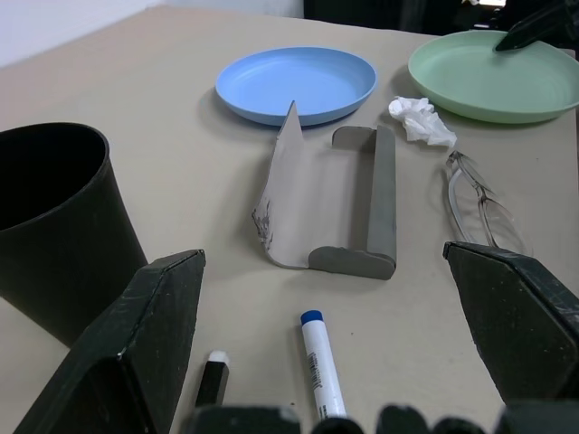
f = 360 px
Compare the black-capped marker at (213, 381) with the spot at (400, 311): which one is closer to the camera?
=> the black-capped marker at (213, 381)
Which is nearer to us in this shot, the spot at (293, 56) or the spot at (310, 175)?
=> the spot at (310, 175)
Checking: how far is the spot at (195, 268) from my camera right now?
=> 9.8cm
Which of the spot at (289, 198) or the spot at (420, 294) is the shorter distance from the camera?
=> the spot at (420, 294)
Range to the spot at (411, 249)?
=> 26.5cm
